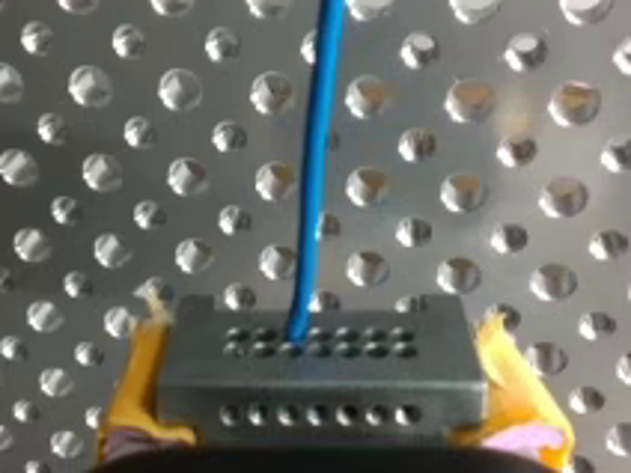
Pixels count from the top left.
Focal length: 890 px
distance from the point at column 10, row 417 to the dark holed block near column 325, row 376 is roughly 162 millimeters
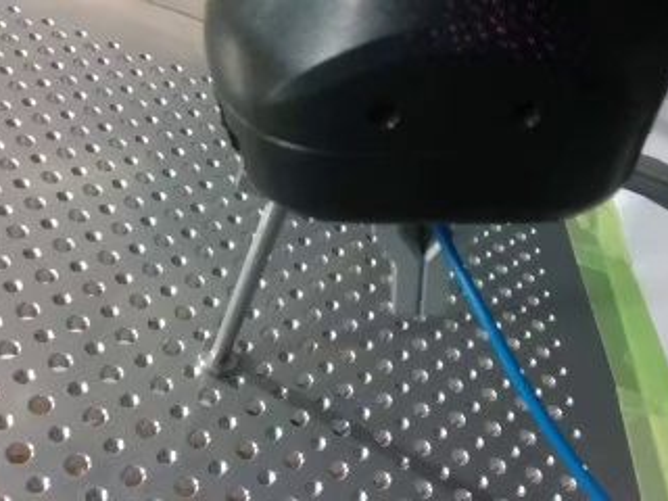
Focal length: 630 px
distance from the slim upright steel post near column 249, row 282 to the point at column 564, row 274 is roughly 257 millimeters
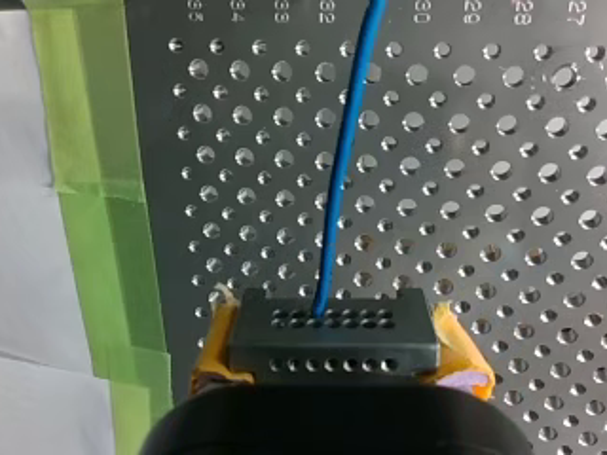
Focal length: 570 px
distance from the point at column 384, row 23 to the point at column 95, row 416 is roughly 294 millimeters
